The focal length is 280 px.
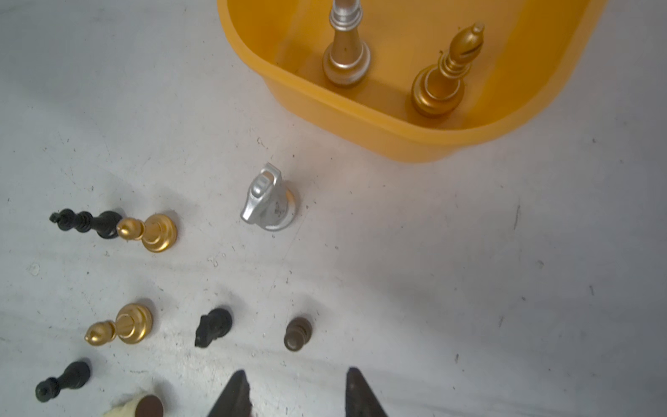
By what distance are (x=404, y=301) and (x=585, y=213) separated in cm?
11.2

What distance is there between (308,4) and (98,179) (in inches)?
7.77

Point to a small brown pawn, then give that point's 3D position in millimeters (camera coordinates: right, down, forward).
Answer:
(297, 333), at (-21, 64, 152)

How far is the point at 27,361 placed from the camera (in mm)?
174

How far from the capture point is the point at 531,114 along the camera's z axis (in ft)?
0.418

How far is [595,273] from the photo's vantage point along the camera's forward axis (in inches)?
7.06

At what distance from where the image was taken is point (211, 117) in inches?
7.89

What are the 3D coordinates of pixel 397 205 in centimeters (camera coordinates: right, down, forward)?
(3.9, -0.1, 18.7)

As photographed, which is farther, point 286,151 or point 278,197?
point 286,151

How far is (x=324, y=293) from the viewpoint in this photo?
0.179 meters

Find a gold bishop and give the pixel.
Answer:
(443, 76)

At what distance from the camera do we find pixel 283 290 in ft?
0.589

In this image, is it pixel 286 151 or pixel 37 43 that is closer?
pixel 286 151

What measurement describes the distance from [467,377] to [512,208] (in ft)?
0.315

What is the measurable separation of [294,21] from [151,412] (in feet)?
0.852

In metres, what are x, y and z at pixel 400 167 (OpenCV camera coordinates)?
(0.041, -0.024, 0.191)

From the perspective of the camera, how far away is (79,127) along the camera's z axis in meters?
0.202

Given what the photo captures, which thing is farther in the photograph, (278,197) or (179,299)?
(179,299)

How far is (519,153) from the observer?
19.1 cm

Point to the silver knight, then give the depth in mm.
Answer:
(269, 199), 145 mm
